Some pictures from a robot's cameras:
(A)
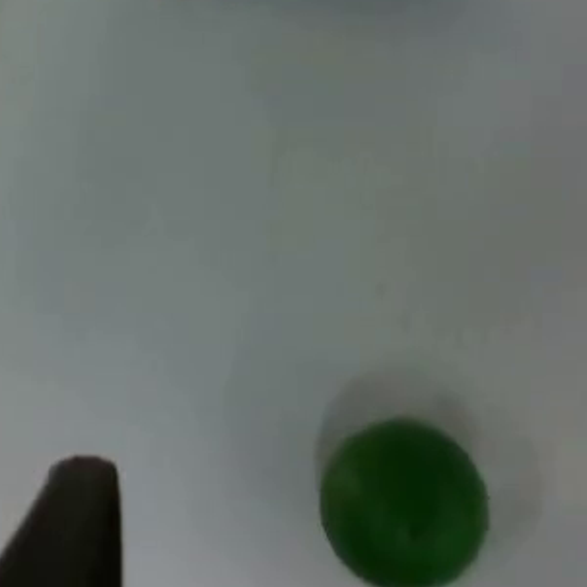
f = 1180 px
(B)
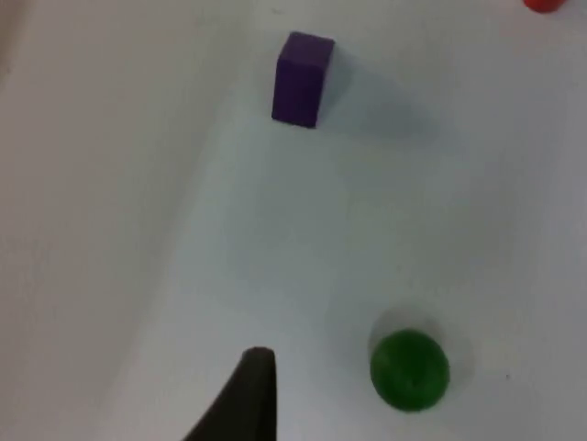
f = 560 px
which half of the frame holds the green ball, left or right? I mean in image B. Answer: Right.
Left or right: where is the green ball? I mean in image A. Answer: Right.
